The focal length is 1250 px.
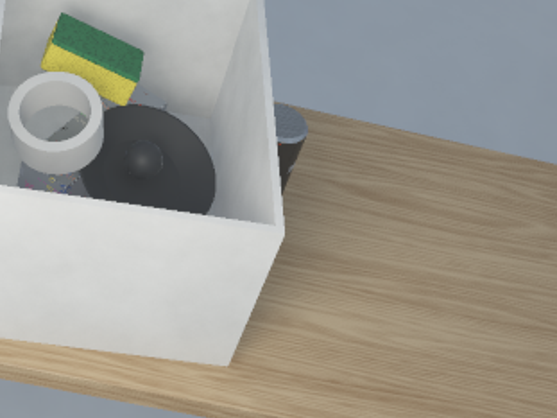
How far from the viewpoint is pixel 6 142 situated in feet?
4.899

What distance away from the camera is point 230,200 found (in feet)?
4.706

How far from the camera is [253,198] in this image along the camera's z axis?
4.340 feet

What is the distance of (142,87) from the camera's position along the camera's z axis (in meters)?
1.519

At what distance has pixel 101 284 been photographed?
4.095 feet

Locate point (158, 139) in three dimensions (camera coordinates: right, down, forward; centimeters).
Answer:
(-13.6, -7.9, 142.2)

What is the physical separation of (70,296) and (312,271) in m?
0.345

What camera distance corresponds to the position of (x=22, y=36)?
1.507 m

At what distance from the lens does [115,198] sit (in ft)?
4.481

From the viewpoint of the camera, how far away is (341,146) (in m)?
1.665

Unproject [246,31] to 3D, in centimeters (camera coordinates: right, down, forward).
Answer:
(-3.8, -20.8, 148.5)

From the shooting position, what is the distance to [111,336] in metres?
1.311

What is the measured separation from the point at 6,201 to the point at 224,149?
0.405 metres

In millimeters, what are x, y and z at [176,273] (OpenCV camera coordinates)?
(-102, 64, 1243)
